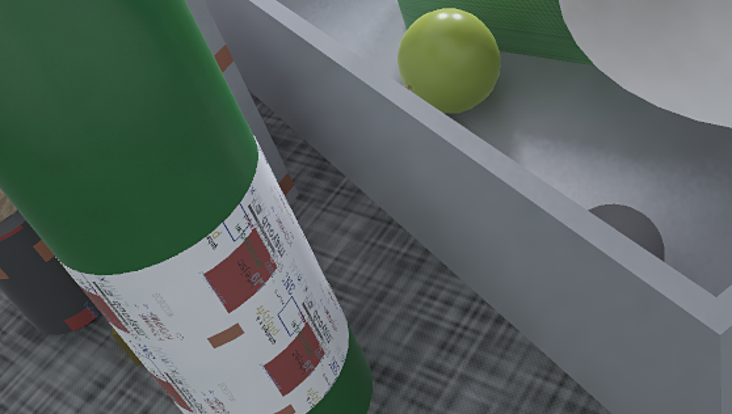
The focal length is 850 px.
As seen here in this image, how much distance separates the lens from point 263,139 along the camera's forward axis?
503 mm

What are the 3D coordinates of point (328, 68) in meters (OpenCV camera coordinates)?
(-0.019, -0.072, 0.435)

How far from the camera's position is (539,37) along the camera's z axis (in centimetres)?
55.2

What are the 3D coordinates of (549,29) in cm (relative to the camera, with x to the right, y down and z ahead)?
(11.8, -11.5, 54.2)

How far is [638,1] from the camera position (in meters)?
0.47

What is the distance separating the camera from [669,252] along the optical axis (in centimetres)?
42.4

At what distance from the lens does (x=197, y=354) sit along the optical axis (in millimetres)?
332

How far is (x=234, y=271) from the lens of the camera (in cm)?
31.5

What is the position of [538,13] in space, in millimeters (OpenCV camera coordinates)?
(111, -124, 538)

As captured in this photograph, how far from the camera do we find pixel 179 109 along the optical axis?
27.4 cm

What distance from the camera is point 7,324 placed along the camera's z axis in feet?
1.76

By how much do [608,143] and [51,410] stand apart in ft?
1.15

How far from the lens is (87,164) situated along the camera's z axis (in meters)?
0.26
